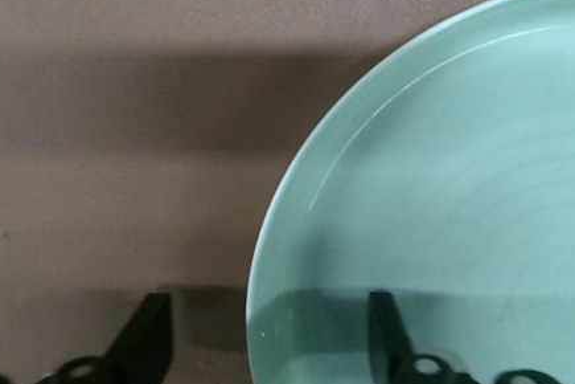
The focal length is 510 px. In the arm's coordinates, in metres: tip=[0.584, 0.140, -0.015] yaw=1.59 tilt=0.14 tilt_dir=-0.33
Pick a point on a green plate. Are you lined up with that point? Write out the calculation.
Green plate: pixel (514, 176)
Where the gripper would land: (268, 317)
Error right in the image: about 0.070 m
Error up in the image: about 0.051 m
Image right, in the arm's axes = (cos(yaw), sin(yaw)) = (cos(1.59), sin(1.59)) = (-0.019, 1.000)
Image up, in the arm's axes = (-sin(yaw), cos(yaw)) = (-1.000, -0.019)
Move = error right * image right + error up * image up = 0.070 * (-0.019, 1.000) + 0.051 * (-1.000, -0.019) = (-0.052, 0.069) m
Goal = tip + move = (0.584, 0.140) + (-0.052, 0.069) = (0.532, 0.209) m
Length of the move = sqrt((-0.052)^2 + 0.069^2) = 0.086 m
Lined up (within 0.02 m)? 0.086 >= 0.02, so no
